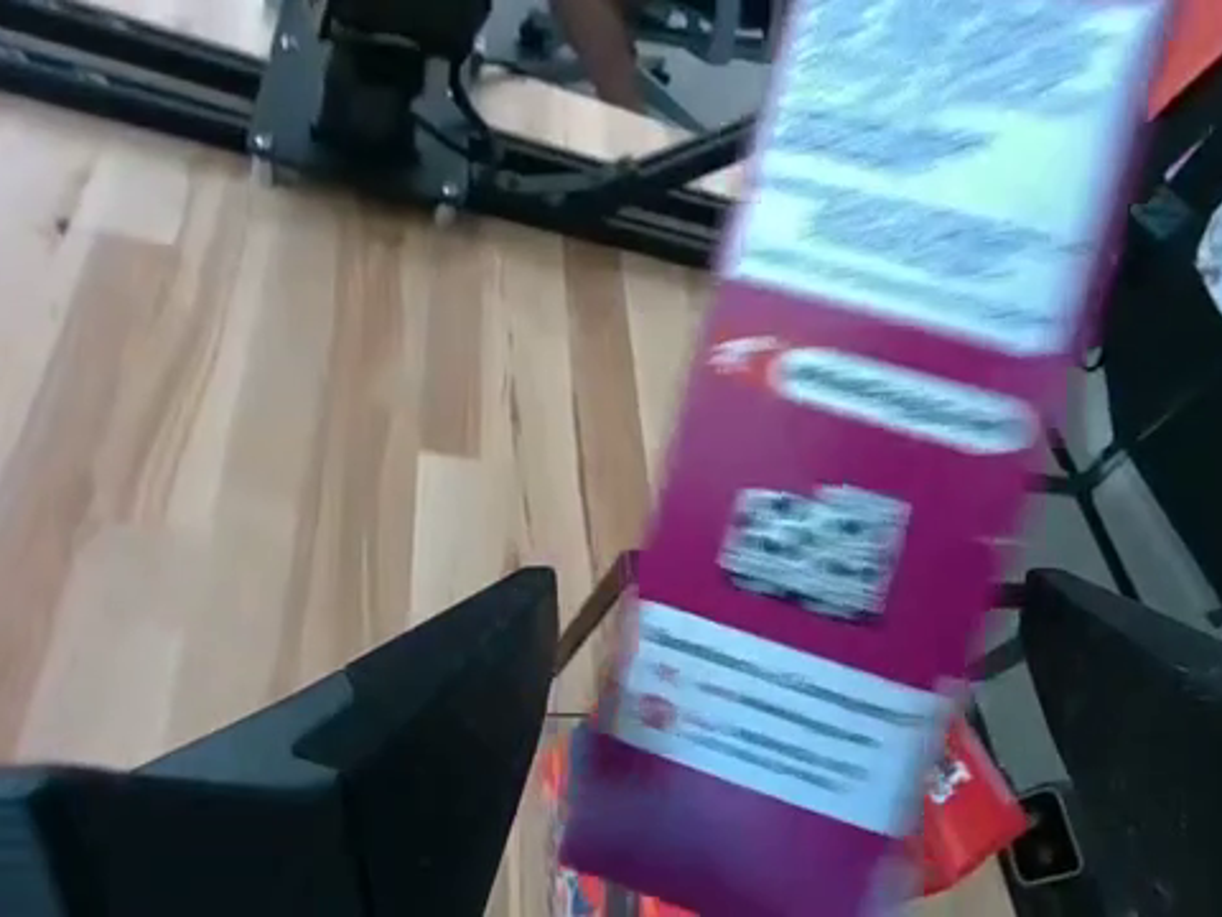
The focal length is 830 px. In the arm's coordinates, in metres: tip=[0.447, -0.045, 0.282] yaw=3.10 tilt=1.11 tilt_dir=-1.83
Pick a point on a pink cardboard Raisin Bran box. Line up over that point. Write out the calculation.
Pink cardboard Raisin Bran box: at (915, 266)
Where the gripper would land: (801, 609)
Gap right in the image: about -0.009 m, after correcting for the viewing angle (in raw pixels, the point is right of the landing spot)
Gap up in the image: about 0.015 m
Image right, in the arm's axes = (cos(yaw), sin(yaw)) = (cos(3.10), sin(3.10)) = (-0.999, 0.042)
Image up, in the arm's axes = (-sin(yaw), cos(yaw)) = (-0.042, -0.999)
Move = gap right * image right + gap up * image up = -0.009 * (-0.999, 0.042) + 0.015 * (-0.042, -0.999) = (0.008, -0.015) m
New position = tip + move = (0.447, -0.045) + (0.008, -0.015) = (0.455, -0.060) m
Distance to move = sqrt(0.008^2 + (-0.015)^2) = 0.017 m
Already lined up (within 0.02 m)? 0.017 < 0.02, so yes
